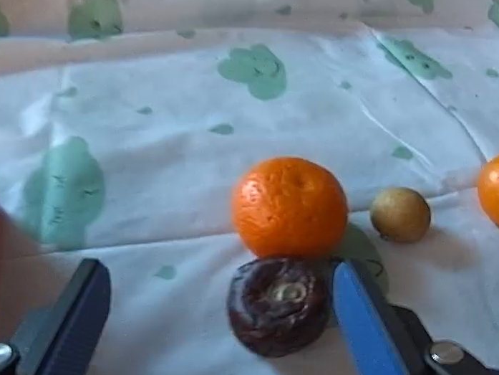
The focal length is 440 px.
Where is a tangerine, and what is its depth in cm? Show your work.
Position in the image: (288, 207)
Edge pixels: (231, 206), (347, 206)
Size in the image = 347 - 231 = 116 px
Physical size ≈ 4.6 cm
Distance from the camera = focal length * physical size / size in the image = 440 * 4.6 / 116 = 17.4 cm
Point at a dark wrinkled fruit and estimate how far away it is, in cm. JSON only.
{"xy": [279, 297], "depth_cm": 14.2}
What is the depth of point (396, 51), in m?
0.314
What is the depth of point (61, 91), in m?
0.265
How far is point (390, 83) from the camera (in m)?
0.278
